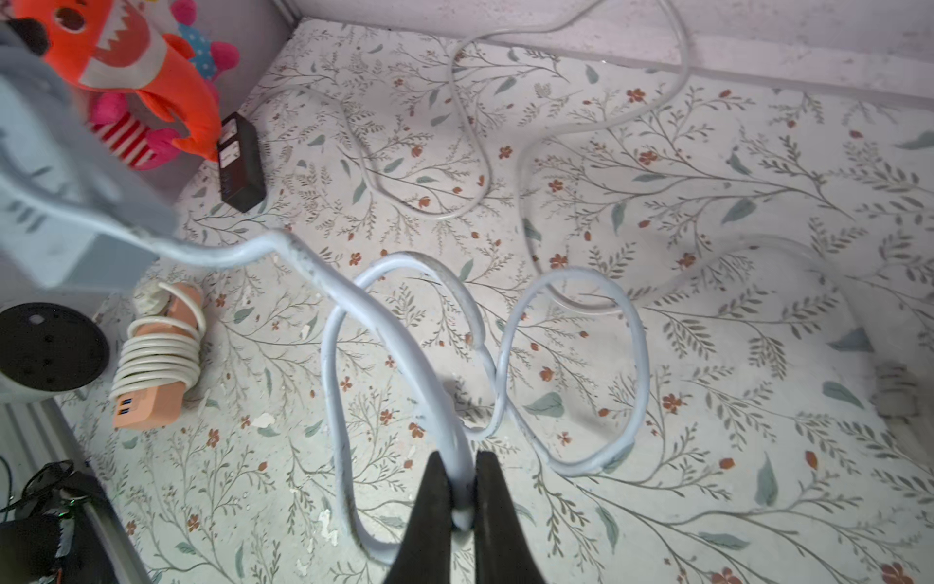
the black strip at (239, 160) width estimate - 6.0 cm
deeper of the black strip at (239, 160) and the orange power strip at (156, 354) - the black strip
